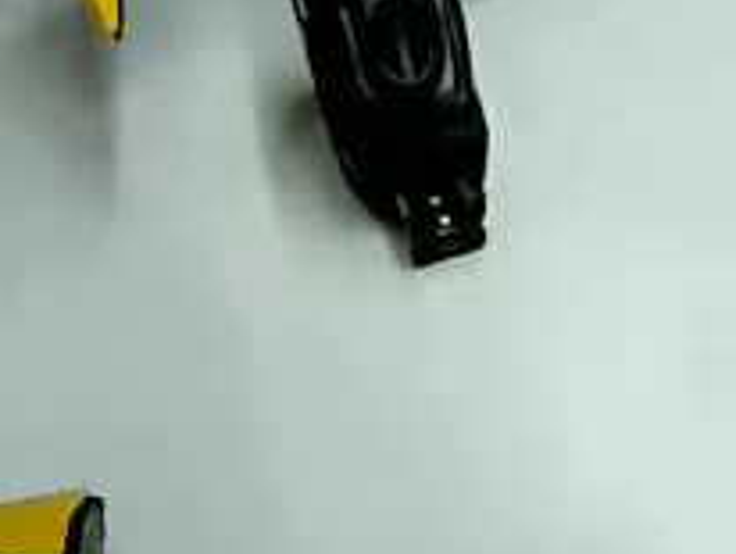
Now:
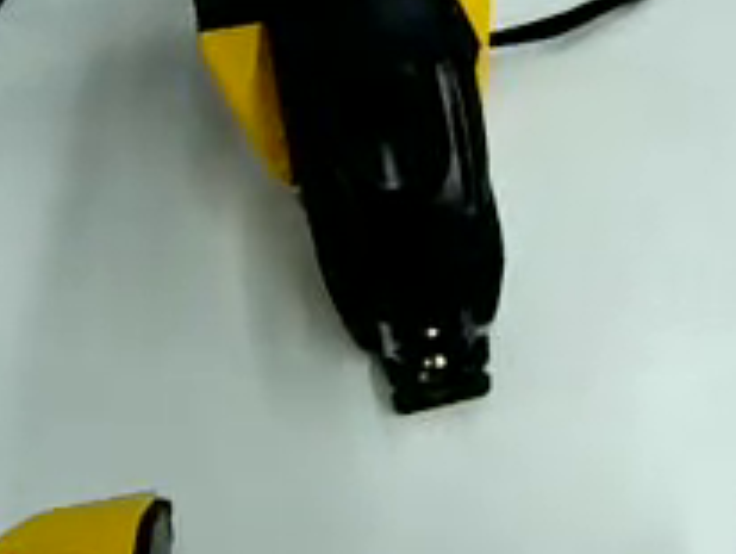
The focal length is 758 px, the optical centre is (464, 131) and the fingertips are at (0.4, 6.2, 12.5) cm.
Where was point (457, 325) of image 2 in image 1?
[456, 191]
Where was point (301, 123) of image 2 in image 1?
[322, 42]
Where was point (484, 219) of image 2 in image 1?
[472, 106]
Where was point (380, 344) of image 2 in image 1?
[397, 212]
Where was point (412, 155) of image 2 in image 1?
[418, 56]
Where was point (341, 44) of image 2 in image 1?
out of view
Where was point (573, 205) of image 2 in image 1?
[526, 136]
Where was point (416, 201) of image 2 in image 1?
[422, 94]
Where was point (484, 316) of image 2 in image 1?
[476, 183]
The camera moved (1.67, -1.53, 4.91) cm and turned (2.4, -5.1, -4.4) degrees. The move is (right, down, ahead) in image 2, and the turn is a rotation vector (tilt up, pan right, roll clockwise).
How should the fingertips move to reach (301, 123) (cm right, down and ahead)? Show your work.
Same point in image 1: (322, 42)
Lens distortion: small
With the camera's turn undone = (322, 42) rotated by (-2.4, 5.1, 4.4) degrees = (397, 67)
Disparity in x = 397 − 301 = 96 px
Pixels from centre = 397 − 464 = -67 px
Depth = (focal length × move right − pixels from centre × move ahead) ÷ disparity = (758 × 1.67 − (-67) × 4.91) ÷ 96 = (1265.86 − (-328.97)) ÷ 96 = 1594.83 ÷ 96 = 16.6 cm
Right of the camera = (x − centre x) × depth ÷ focal length = (301 − 464) × 16.6 ÷ 758 = -3.6 cm
Down from the camera = (y − centre y) × depth ÷ focal length = (123 − 131) × 16.6 ÷ 758 = -0.2 cm
Offset = (right, down, depth) − fingertips = (-3.6, -0.2, 16.6) − (0.4, 6.2, 12.5) = (-4.0, -6.4, 4.1) cm
Would the fingertips close on that exact spot? no
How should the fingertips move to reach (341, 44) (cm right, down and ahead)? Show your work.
Same point in image 1: out of view, so can't triangulate
Estimated depth ≈ 16.0 cm
Right of the camera = (x − centre x) × depth ÷ focal length = (341 − 464) × 16.0 ÷ 758 = -2.6 cm
Down from the camera = (y − centre y) × depth ÷ focal length = (44 − 131) × 16.0 ÷ 758 = -1.8 cm
Offset = (right, down, depth) − fingertips = (-2.6, -1.8, 16.0) − (0.4, 6.2, 12.5) = (-3.0, -8.0, 3.5) cm
Would the fingertips close on that exact spot? no
